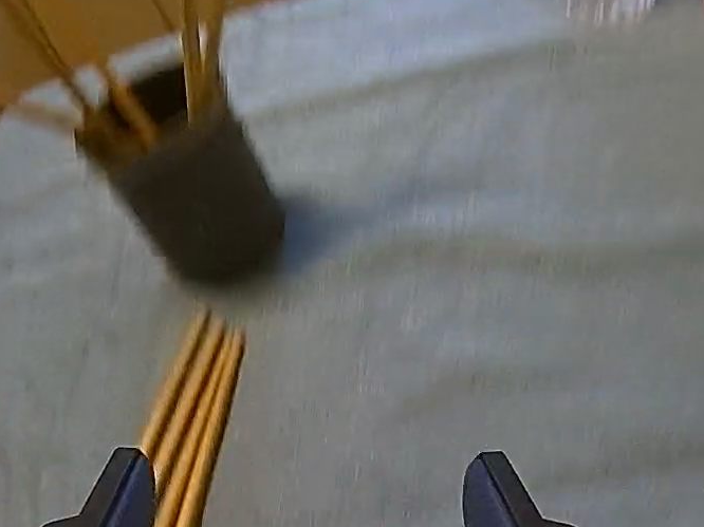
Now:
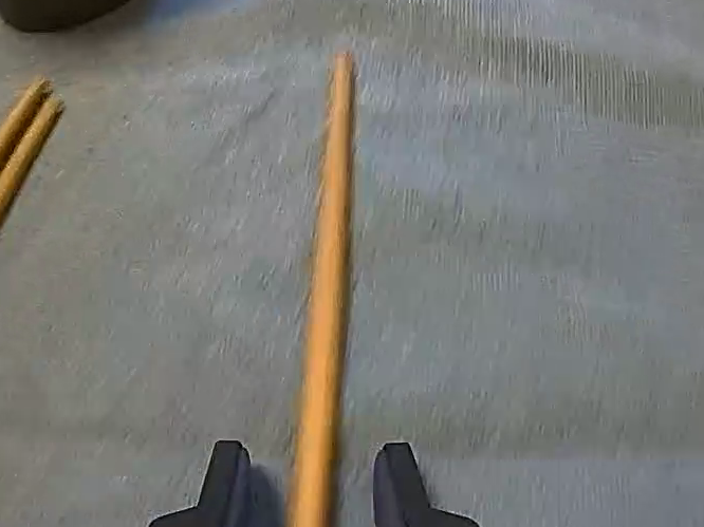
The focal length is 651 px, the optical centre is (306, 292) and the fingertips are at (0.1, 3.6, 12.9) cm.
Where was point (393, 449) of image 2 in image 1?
[489, 457]
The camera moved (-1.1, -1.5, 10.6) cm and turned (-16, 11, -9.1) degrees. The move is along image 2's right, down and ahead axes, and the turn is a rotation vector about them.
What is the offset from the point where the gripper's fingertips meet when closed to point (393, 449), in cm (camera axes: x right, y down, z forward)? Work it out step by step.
In image 1: (489, 457)
Lens distortion: too large to triangulate
Depth ≈ 12.1 cm
Right of the camera = (x - centre x) * depth / focal length = (393 - 306) * 12.1 / 651 = 1.6 cm
Down from the camera = (y - centre y) * depth / focal length = (449 - 292) * 12.1 / 651 = 2.9 cm
Offset = (right, down, depth) - fingertips = (1.6, 2.9, 12.1) - (0.1, 3.6, 12.9) = (1.5, -0.7, -0.8) cm
Between the fingers? yes
